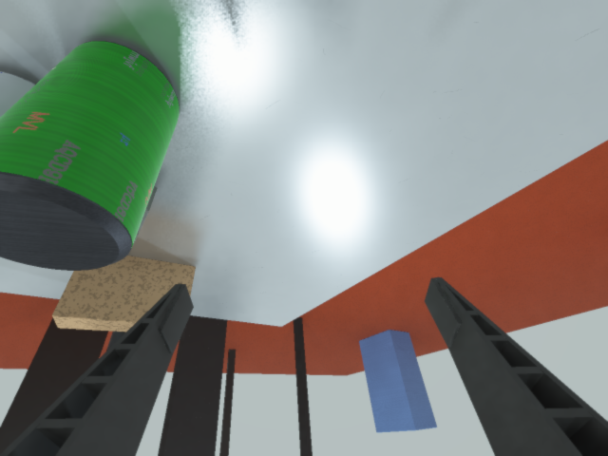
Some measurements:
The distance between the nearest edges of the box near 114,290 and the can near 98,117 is 7.7 inches.
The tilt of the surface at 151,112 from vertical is 0 degrees.
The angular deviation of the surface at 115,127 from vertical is 0 degrees.
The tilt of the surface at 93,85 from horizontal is 90 degrees.
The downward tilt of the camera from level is 37 degrees.
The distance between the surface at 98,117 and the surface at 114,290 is 10.3 inches.
